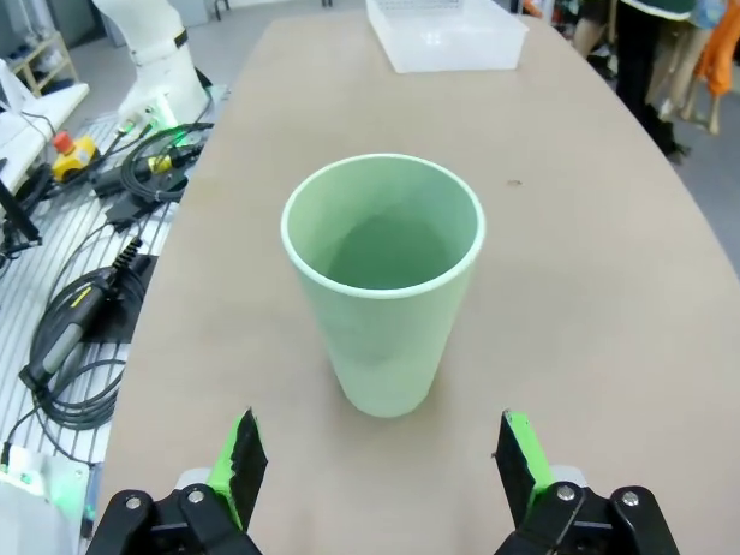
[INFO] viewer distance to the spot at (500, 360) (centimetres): 31
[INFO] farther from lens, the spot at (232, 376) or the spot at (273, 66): spot at (273, 66)
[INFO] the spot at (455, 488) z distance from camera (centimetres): 25
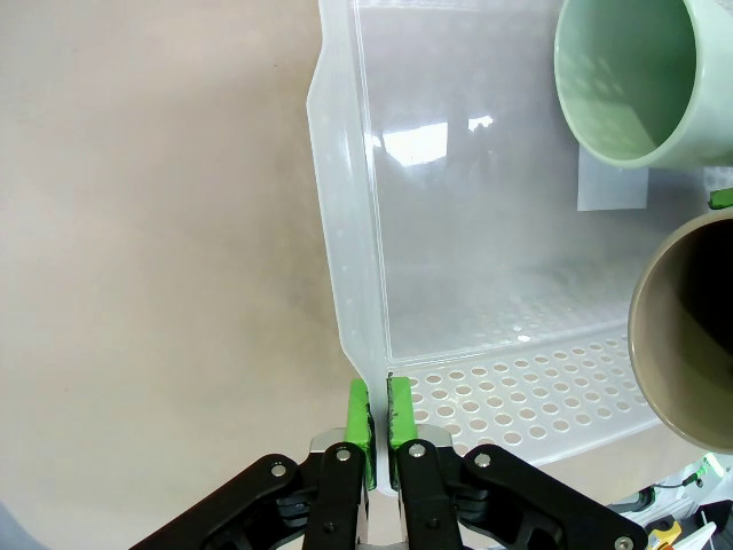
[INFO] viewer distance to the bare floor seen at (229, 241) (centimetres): 18
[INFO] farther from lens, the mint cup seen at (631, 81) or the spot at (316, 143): mint cup seen at (631, 81)
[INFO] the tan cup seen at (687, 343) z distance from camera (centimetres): 14
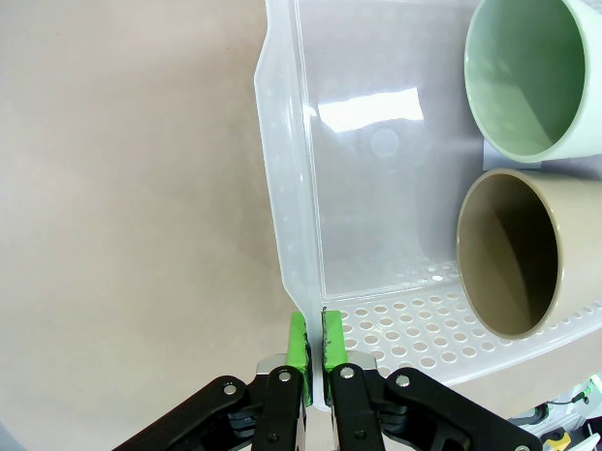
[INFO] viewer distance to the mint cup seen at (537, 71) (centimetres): 14
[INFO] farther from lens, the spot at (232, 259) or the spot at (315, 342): spot at (232, 259)
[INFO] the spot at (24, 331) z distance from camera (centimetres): 20
